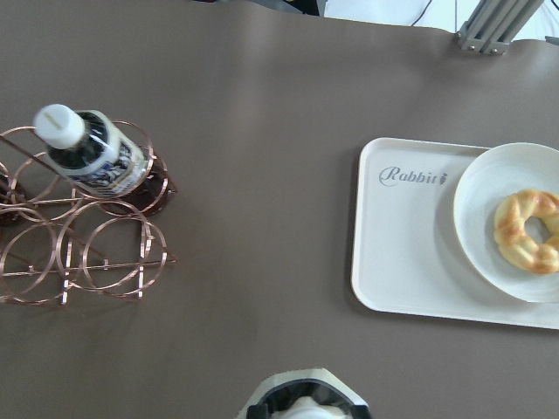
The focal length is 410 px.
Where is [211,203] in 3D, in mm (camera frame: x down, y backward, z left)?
(-10, -528, 89)

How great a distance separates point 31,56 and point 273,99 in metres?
0.359

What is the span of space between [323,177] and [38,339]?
39.8 centimetres

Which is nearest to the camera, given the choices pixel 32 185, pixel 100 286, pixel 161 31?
pixel 100 286

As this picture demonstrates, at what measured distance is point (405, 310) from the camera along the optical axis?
49.0 cm

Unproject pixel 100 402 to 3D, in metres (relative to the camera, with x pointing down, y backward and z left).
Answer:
(0.213, -0.452, 0.200)

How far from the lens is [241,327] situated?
0.482 metres

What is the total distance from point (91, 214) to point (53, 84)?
0.210 metres

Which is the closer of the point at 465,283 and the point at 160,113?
the point at 465,283

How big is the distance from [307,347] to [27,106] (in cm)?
49.9

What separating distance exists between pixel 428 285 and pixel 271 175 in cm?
24.3

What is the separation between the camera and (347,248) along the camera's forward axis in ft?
1.693

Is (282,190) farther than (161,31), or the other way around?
(161,31)

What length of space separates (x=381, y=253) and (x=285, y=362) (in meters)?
0.178

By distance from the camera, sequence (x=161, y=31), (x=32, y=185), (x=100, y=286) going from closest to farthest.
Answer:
(x=100, y=286)
(x=32, y=185)
(x=161, y=31)

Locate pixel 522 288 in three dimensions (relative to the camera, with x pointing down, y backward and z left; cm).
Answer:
(9.6, -50.5, -30.2)

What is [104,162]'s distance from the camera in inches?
13.90

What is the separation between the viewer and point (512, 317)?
0.493 m

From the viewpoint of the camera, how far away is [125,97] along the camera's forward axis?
0.573 m

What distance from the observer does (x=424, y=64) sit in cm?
60.6

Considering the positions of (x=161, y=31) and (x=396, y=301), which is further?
(x=161, y=31)

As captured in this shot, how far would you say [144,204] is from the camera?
1.585 ft

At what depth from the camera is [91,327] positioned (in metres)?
0.477
